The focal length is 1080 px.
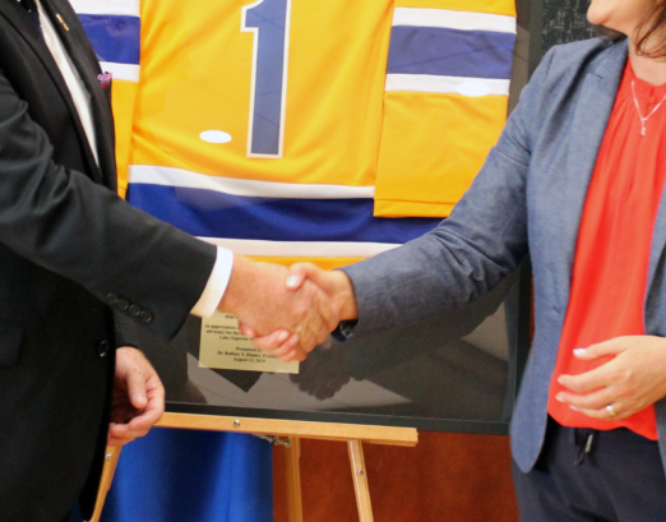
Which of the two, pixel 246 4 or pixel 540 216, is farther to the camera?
pixel 246 4

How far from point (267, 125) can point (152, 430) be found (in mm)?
739

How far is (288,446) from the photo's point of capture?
2141 mm

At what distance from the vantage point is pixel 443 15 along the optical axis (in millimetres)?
1990

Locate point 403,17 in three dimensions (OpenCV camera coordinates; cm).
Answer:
(13, -45, 199)

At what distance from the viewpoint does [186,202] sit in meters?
2.04

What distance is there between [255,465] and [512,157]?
3.14 ft

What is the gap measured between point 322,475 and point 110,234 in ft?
5.06

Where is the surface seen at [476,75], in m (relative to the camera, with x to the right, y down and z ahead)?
(0.27, -0.35, 2.00)

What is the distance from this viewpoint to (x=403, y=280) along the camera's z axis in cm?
171

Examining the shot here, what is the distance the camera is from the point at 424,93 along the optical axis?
2.00 metres

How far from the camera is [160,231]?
1.44m

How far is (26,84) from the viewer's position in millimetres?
1421

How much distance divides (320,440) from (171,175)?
1020mm

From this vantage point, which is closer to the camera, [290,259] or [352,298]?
[352,298]

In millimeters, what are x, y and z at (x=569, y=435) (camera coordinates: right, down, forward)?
(322, 237, 1492)

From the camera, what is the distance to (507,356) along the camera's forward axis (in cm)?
204

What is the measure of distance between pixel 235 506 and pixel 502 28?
1.13 meters

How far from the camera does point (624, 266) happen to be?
146 centimetres

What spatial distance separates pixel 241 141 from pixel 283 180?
108 mm
